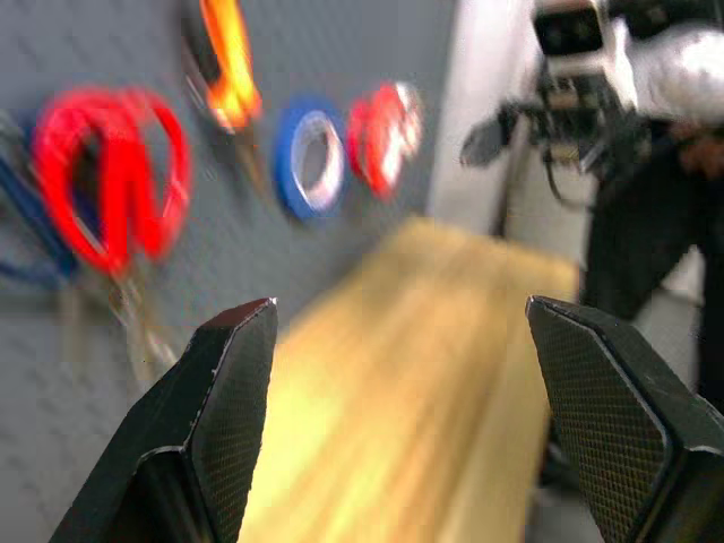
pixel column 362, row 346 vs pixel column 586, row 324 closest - pixel column 586, row 324
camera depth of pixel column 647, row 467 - 2.5 inches
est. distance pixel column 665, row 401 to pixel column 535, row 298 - 1.7 inches
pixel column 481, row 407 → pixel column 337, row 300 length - 8.1 inches
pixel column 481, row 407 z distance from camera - 17.1 inches
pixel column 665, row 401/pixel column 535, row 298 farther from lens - pixel column 535, row 298
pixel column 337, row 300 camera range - 21.2 inches
